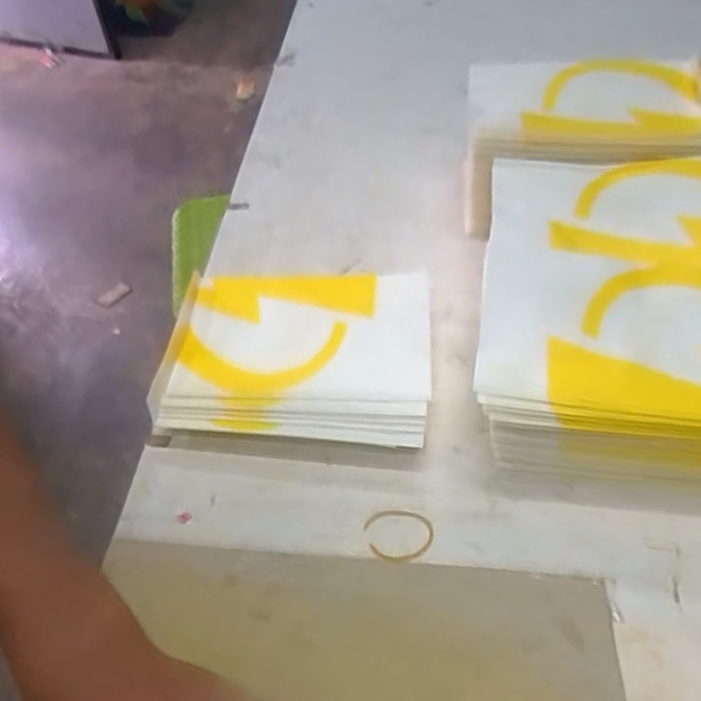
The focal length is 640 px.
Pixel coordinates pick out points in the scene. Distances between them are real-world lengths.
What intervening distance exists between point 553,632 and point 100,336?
4.446ft

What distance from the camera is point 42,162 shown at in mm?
2001

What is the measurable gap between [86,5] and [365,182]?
2358mm

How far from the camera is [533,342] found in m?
0.378

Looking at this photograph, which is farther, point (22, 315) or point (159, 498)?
point (22, 315)

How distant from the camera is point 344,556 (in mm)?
371

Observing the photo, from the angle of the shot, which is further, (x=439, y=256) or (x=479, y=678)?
(x=439, y=256)

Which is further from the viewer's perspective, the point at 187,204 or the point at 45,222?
the point at 45,222

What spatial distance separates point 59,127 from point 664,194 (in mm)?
2221

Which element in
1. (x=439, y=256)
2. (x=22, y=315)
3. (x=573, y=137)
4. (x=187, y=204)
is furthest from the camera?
(x=22, y=315)

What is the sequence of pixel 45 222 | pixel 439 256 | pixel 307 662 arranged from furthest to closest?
pixel 45 222, pixel 439 256, pixel 307 662

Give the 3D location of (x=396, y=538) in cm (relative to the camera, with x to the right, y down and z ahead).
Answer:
(2.6, 11.0, 37.8)

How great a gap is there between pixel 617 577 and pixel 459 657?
98mm

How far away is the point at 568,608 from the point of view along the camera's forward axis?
348mm

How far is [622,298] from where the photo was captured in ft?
1.298

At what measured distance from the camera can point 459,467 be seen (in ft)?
1.349

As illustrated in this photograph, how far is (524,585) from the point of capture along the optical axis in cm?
35.9

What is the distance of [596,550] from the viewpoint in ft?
1.213

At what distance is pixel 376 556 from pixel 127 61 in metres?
2.498

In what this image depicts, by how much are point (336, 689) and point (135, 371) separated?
48.32 inches

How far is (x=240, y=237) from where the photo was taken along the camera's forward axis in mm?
591

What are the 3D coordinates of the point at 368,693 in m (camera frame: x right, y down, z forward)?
(0.008, 0.173, 0.322)

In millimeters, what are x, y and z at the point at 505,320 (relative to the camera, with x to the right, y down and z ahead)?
(91, -18, 388)
